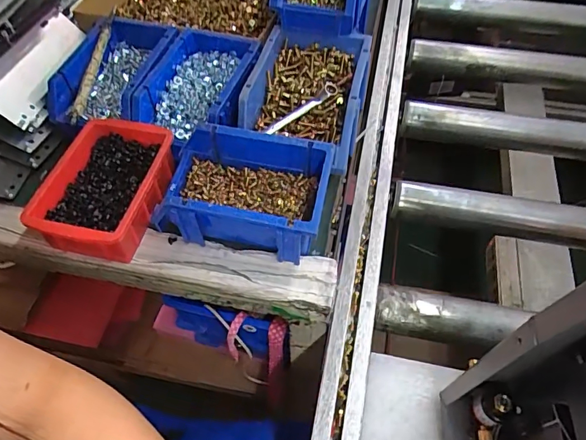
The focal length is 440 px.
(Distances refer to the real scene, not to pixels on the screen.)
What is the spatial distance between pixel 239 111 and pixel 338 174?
126mm

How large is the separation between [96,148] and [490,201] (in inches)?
18.00

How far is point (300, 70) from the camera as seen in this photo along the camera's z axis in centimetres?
52.5

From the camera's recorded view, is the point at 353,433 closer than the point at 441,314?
Yes

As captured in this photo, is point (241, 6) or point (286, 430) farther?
point (241, 6)

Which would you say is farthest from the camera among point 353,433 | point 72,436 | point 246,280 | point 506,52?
point 506,52

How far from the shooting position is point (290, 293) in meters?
0.41

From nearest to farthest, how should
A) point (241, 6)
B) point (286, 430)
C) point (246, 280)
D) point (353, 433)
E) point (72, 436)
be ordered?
point (72, 436)
point (353, 433)
point (246, 280)
point (286, 430)
point (241, 6)

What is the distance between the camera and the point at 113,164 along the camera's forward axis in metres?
0.47

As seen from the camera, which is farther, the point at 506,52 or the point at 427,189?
the point at 506,52

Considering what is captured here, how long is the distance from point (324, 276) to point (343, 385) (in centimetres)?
10.0

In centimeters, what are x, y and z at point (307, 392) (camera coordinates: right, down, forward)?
(2.0, 23.2, 59.4)

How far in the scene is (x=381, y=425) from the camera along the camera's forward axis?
0.37 metres

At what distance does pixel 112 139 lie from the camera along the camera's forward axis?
48.1 cm

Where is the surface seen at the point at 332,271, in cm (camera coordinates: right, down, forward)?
(3.8, 5.0, 42.5)

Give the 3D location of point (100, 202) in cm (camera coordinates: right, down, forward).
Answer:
(-19.4, -1.7, 44.3)

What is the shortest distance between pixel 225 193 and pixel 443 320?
254mm

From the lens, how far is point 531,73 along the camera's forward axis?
690mm

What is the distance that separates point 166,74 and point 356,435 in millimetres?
433

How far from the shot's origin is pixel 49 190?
0.44 m

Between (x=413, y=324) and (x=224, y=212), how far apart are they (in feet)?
0.73

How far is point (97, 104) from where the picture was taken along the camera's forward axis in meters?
0.53

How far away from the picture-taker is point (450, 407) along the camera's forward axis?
36.7 cm
